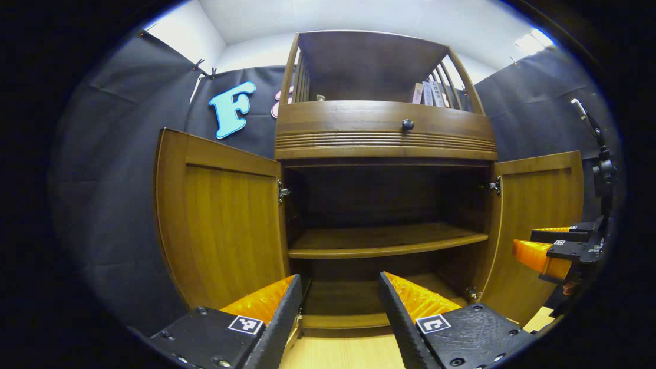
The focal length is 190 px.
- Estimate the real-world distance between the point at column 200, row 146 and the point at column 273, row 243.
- 22.7 centimeters
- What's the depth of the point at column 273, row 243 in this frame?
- 30.9 centimeters
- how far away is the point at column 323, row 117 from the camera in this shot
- 33.9 centimeters
